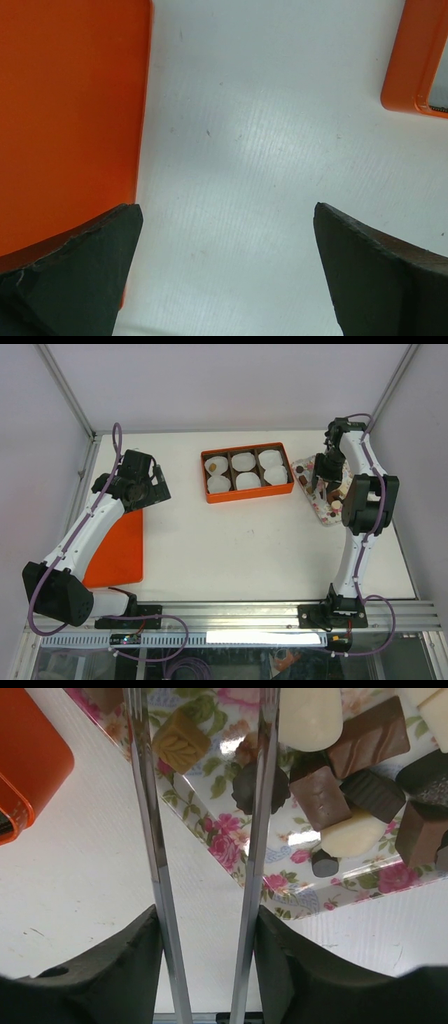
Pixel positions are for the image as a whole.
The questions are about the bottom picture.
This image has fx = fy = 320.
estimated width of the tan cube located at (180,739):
2.4 cm
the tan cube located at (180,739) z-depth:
14.8 cm
